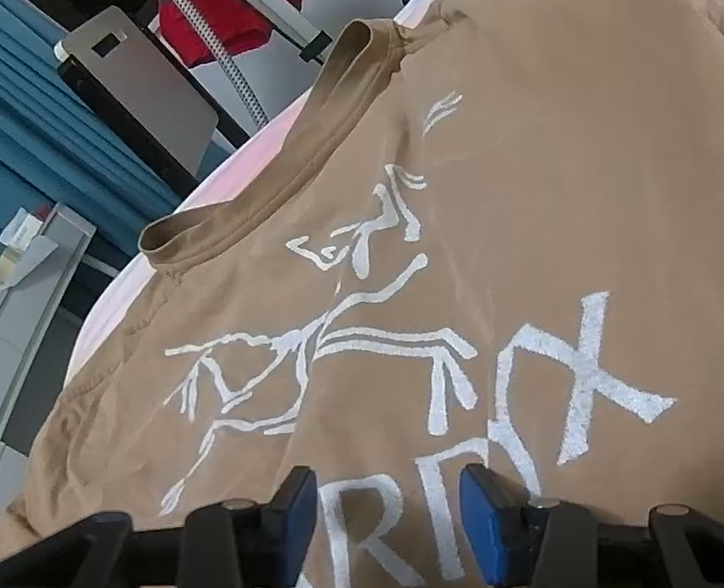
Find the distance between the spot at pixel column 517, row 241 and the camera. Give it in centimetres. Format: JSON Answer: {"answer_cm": 19.0}
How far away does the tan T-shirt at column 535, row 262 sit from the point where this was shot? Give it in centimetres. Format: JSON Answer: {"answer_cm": 17.8}
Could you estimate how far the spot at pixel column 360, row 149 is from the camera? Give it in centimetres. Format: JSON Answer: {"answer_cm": 34.5}
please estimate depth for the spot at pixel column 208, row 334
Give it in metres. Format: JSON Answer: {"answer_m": 0.352}
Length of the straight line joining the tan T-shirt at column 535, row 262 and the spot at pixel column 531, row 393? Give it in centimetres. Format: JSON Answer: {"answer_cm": 4.6}
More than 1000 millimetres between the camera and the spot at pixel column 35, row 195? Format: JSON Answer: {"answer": true}
